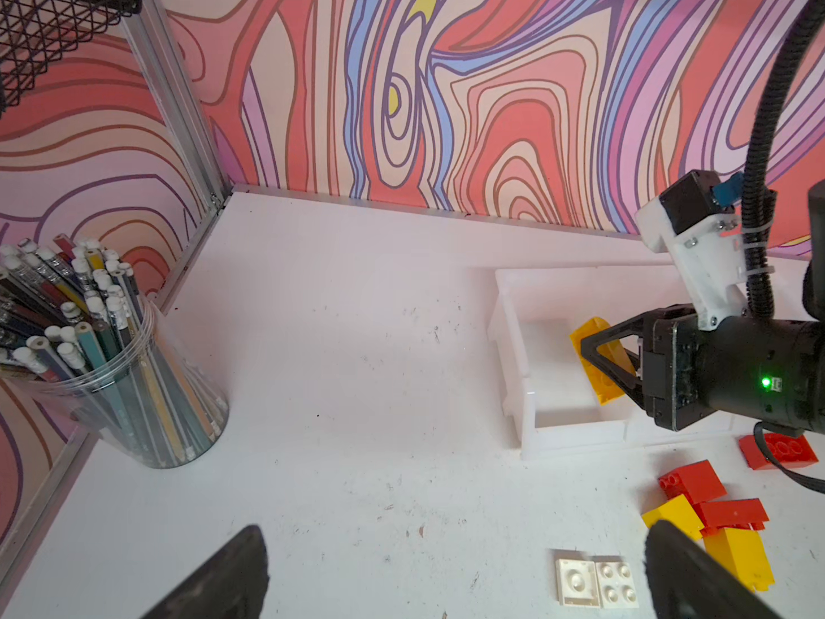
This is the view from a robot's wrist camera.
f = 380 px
(1) If you cut out the small white block @ <577, 585> and the yellow brick @ <736, 547> and pasted them in a row reversing their left-to-right order, which would be leftmost, the yellow brick @ <736, 547> or the small white block @ <577, 585>?
Solution: The yellow brick.
(2) To check whether a tray fits between them, you run a ruler from the yellow brick @ <736, 547> toward the small white block @ <577, 585>. Which way in the picture does it point, right or left?
Solution: Left.
